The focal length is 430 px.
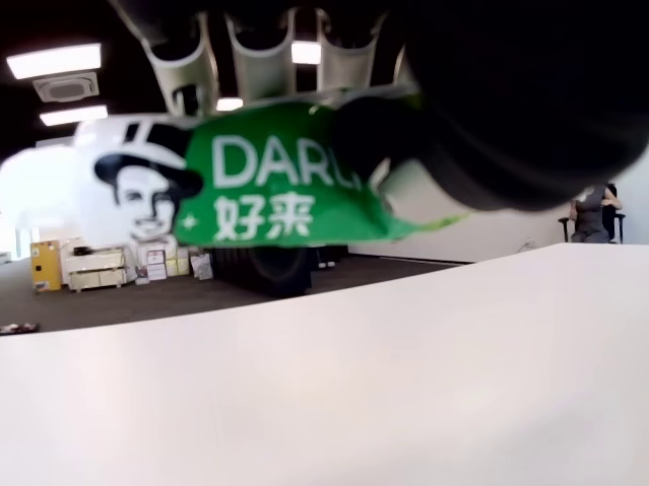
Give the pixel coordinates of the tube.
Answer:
[252, 193]

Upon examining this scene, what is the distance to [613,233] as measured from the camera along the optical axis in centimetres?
252.3

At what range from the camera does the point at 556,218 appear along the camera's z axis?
3150 millimetres

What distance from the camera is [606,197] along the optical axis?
2.449 m

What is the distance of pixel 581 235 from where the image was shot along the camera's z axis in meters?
2.669
